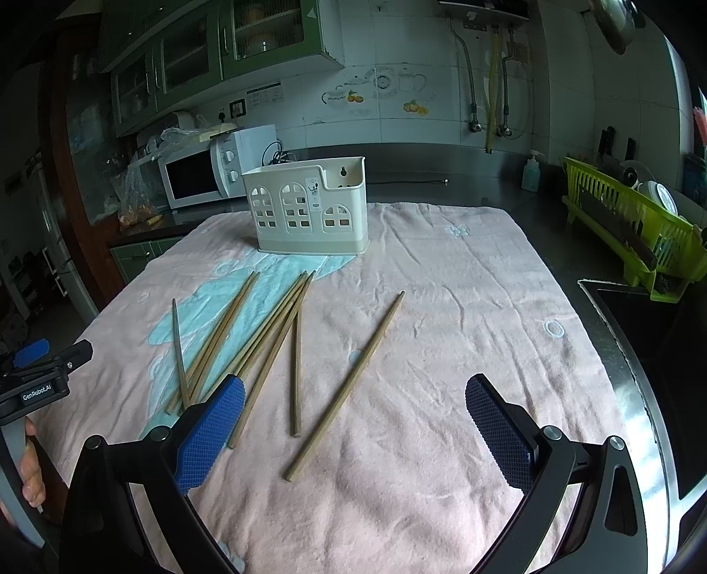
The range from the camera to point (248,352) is 26.4 centimeters.
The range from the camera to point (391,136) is 96.5 centimeters.
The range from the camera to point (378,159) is 101.9 centimeters.
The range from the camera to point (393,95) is 85.1 centimeters.
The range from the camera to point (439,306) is 30.3 centimeters.
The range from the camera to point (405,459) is 17.3 centimeters.
